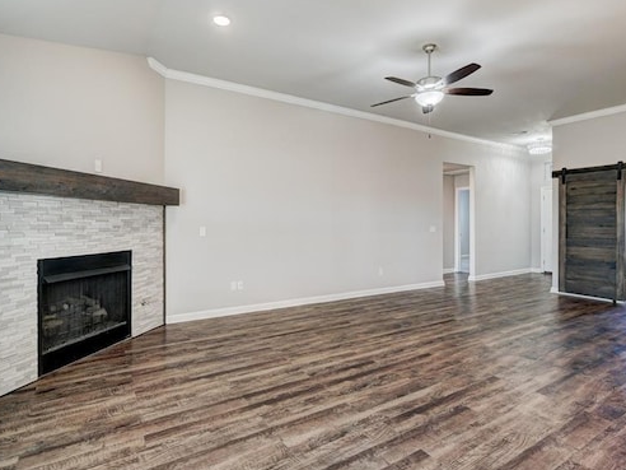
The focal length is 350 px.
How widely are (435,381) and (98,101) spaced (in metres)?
4.03

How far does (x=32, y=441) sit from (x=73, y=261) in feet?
5.12

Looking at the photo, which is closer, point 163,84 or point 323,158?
point 163,84

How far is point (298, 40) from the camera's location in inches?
140

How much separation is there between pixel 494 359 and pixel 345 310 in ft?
7.12

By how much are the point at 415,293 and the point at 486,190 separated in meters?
3.39

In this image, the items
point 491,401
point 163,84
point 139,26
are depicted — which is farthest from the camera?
point 163,84

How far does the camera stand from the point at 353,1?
2923 millimetres

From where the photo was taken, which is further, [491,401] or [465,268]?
[465,268]

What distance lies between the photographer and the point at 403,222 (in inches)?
259

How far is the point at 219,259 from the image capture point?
468 centimetres

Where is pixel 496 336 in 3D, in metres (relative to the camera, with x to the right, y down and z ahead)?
(2.04, 1.13, 3.94)

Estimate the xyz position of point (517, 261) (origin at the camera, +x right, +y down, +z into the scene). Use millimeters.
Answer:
(4990, 647, 8664)

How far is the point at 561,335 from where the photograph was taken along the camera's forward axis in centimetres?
401

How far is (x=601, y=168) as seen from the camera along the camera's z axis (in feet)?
18.9

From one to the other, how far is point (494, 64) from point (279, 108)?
9.21 feet

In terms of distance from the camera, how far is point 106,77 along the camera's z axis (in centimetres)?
350

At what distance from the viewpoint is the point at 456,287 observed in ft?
22.9

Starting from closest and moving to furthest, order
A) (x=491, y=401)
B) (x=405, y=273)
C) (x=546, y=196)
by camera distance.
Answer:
(x=491, y=401), (x=405, y=273), (x=546, y=196)

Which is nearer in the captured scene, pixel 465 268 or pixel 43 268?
pixel 43 268

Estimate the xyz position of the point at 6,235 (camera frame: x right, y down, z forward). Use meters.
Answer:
(-2.32, 0.00, 2.64)

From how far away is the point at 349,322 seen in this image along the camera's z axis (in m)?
4.46

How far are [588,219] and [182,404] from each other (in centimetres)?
665
